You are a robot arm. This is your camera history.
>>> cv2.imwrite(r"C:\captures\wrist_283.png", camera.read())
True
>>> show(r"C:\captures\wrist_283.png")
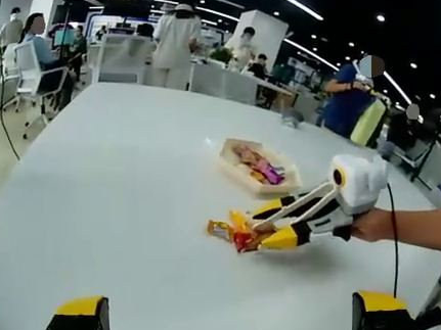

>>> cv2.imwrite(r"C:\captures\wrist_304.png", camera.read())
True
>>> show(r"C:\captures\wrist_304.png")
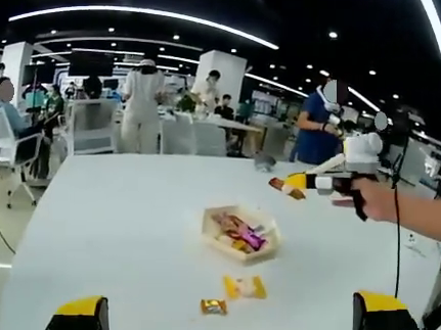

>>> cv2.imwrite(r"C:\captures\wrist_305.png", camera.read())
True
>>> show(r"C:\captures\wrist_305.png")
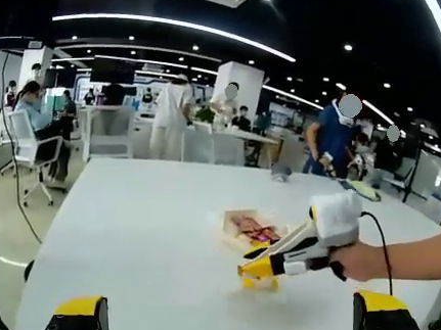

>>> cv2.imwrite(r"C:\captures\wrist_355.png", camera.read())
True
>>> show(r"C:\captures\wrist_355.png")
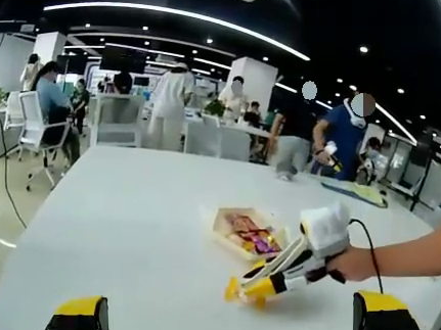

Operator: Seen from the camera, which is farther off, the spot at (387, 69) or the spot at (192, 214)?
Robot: The spot at (387, 69)
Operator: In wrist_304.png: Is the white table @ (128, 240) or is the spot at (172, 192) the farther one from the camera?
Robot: The spot at (172, 192)
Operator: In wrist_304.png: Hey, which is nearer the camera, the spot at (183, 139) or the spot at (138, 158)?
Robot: The spot at (138, 158)
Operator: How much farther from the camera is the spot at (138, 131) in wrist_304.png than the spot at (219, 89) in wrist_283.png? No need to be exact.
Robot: 0.96 m
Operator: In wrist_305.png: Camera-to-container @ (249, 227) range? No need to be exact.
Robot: 0.56 m
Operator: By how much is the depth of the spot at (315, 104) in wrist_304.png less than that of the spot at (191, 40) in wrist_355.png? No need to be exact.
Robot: 3.50 m
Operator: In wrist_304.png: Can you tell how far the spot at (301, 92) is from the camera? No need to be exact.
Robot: 5.42 m
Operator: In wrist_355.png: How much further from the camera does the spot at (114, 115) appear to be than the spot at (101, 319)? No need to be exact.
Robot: 1.69 m
